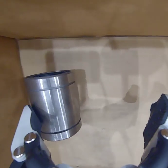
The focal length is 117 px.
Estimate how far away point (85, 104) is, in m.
0.163
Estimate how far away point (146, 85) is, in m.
0.150
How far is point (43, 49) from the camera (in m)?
0.140
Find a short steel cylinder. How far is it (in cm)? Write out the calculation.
Location: (52, 105)
Edge pixels: (36, 110), (79, 99)
Size in the image = sqrt((79 - 36)**2 + (110 - 99)**2) = 44 px
Actual size ~ 4.1 cm
Depth = focal length * actual size / size in the image = 117 * 4.1 / 44 = 10.9 cm
